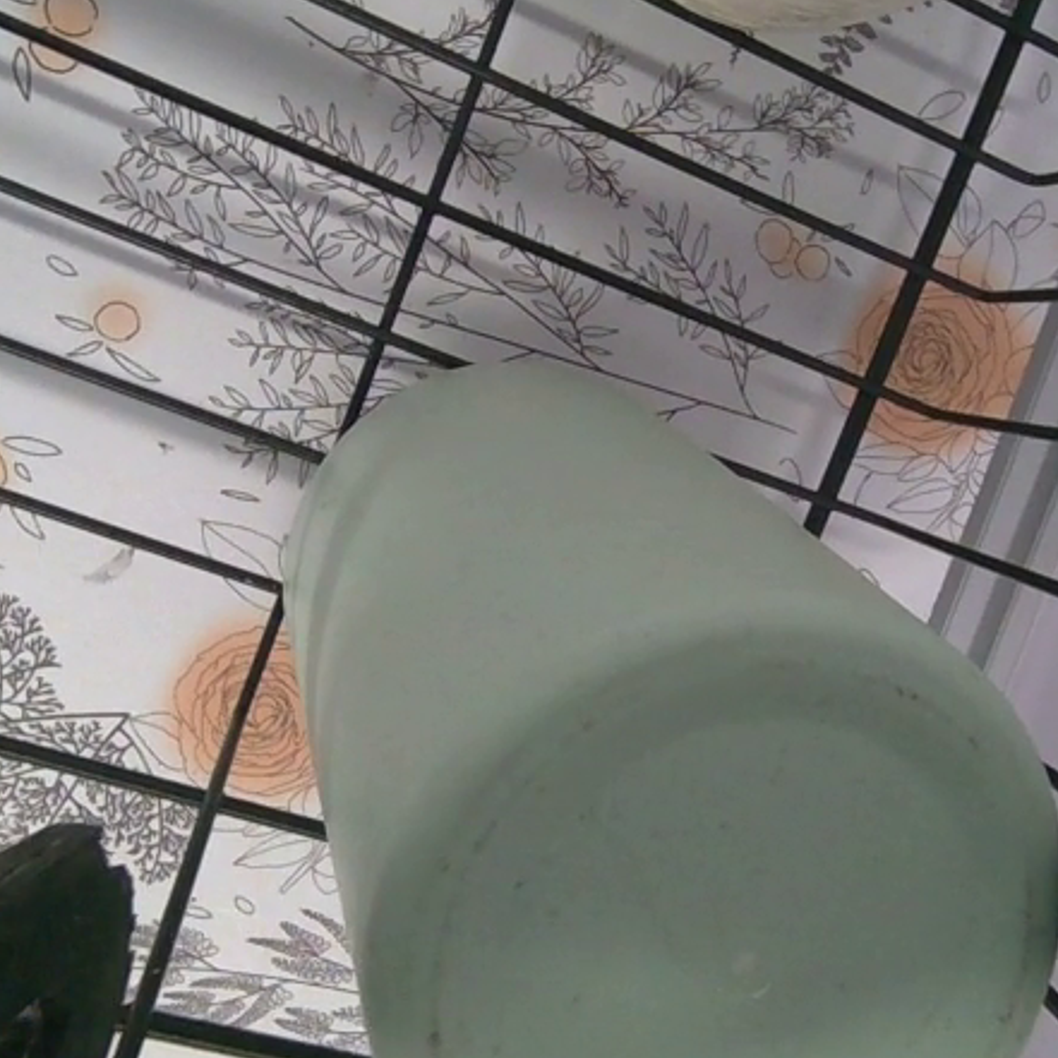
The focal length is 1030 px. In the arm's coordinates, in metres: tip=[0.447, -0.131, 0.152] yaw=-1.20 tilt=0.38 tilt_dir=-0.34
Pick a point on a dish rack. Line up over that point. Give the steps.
Dish rack: at (512, 197)
Going straight down, the gripper lands at: (617, 875)
Error right in the picture ≈ 0.013 m (as if seen from straight overhead; perspective puts the point's pixel left of the landing spot)
Error up in the picture ≈ 0.080 m
Picture right, in the arm's axes = (cos(yaw), sin(yaw)) = (cos(-1.20), sin(-1.20)) = (0.362, -0.932)
Picture up, in the arm's axes = (-sin(yaw), cos(yaw)) = (0.932, 0.362)
Move = error right × picture right + error up × picture up = 0.013 × (0.362, -0.932) + 0.080 × (0.932, 0.362) = (0.079, 0.017) m
Target = tip + move = (0.447, -0.131) + (0.079, 0.017) = (0.526, -0.114) m
Length of the move = √(0.079² + 0.017²) = 0.081 m
Already lined up (within 0.02 m)? 0.081 ≥ 0.02, so no
